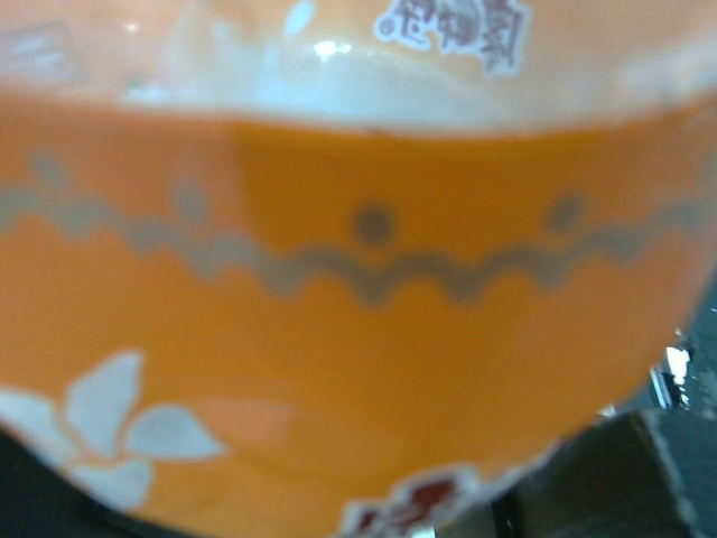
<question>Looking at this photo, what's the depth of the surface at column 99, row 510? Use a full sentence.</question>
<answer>From the viewpoint of this photo, the surface at column 99, row 510 is 5.9cm away.</answer>
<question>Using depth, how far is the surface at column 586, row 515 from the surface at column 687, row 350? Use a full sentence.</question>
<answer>The distance from the surface at column 586, row 515 to the surface at column 687, row 350 is 24.0cm.</answer>
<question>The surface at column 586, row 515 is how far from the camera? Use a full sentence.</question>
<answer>Looking through the camera, the surface at column 586, row 515 is about 4.4cm away.</answer>
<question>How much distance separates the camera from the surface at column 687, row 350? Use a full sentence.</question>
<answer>Judging by eye, the surface at column 687, row 350 is 22.9cm from the camera.</answer>
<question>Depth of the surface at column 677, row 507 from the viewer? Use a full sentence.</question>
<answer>Measured from the camera, the surface at column 677, row 507 is 3.2cm away.</answer>
